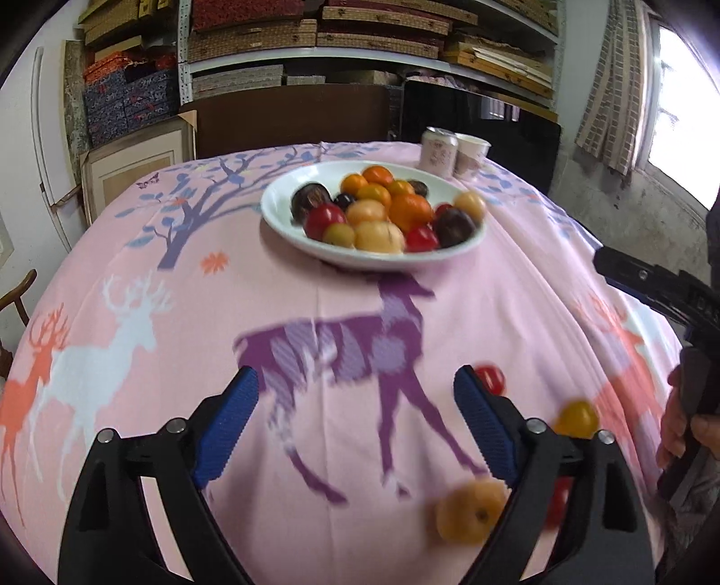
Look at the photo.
Out of the plate located at <276, 200> and the cloth located at <178, 289>, closest to the camera is the cloth.
From the viewpoint of this photo, the red tomato located at <328, 214> is 24.0 cm away.
The real-world distance between the red tomato located at <328, 214> and the plate located at <276, 200> is approximately 9.5 cm.
In real life, the small round tan fruit located at <373, 236> is about 4.0 cm long.
The small round tan fruit located at <373, 236> appears at a camera distance of 21.9 cm.
